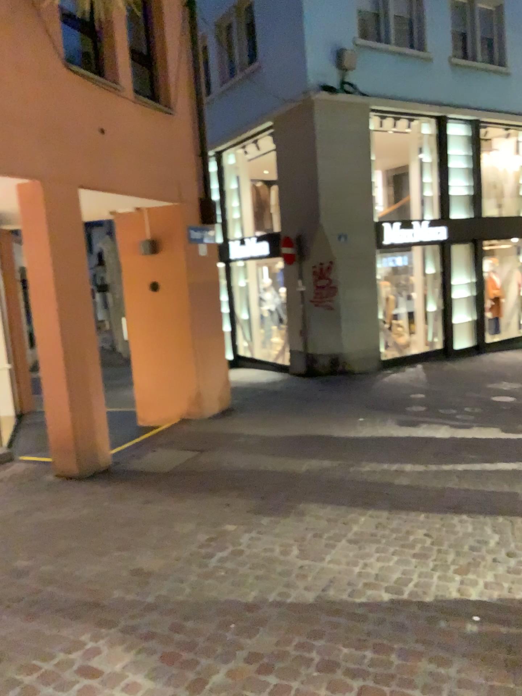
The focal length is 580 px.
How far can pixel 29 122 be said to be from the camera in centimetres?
468

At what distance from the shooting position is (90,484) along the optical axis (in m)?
4.86

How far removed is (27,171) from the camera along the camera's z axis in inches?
183

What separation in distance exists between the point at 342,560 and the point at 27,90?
4.25 meters

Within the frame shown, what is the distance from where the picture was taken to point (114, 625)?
2.71 metres

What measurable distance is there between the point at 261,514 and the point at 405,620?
1563mm

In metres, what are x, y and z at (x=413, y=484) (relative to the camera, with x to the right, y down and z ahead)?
(1.20, 1.13, 4.56)

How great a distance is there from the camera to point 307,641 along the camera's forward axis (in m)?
2.54

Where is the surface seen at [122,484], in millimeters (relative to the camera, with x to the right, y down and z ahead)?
(-1147, 1198, 4848)

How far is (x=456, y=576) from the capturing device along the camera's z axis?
307 cm

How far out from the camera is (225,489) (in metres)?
4.65

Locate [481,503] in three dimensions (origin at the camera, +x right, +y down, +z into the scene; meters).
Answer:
(1.56, 1.14, 4.08)

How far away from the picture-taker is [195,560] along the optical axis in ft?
11.0

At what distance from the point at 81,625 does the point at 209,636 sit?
62 cm

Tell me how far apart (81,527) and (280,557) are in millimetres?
1430

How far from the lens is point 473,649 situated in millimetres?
2428
